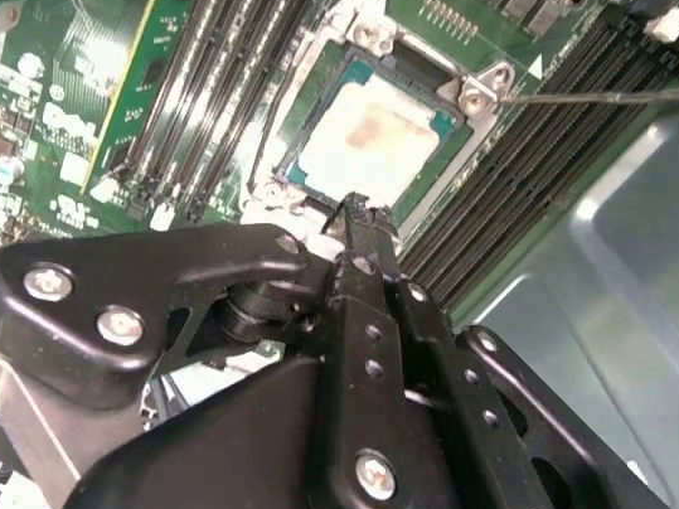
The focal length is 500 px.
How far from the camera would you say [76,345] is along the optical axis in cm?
6.2

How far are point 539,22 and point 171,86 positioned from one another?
5.05 inches

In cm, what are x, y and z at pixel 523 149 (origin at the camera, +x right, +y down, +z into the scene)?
(7.2, -4.1, 19.9)

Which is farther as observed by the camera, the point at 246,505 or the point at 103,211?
the point at 103,211

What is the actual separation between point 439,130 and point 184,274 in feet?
0.42

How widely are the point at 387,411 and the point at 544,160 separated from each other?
16.0 cm

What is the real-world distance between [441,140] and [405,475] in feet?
0.49

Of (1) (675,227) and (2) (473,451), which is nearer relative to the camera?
(2) (473,451)

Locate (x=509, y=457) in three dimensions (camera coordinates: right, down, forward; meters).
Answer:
(0.026, 0.032, 0.078)

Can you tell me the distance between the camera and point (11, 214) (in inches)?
8.20

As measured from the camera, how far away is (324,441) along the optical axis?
65mm

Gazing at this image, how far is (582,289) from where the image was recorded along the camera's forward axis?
0.20 meters

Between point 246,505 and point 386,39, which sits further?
point 386,39

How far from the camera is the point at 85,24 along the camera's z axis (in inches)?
6.63

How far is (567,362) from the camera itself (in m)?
0.19

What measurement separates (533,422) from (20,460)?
0.09 metres

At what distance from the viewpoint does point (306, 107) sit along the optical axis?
0.19m

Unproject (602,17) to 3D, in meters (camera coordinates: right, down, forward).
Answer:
(0.090, -0.081, 0.173)

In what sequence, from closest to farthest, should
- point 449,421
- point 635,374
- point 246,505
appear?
point 246,505 → point 449,421 → point 635,374

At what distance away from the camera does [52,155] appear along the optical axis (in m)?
0.19

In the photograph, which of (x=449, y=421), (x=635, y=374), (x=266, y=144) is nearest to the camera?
(x=449, y=421)

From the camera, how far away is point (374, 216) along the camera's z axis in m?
0.16

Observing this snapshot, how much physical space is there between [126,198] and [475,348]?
0.16 metres
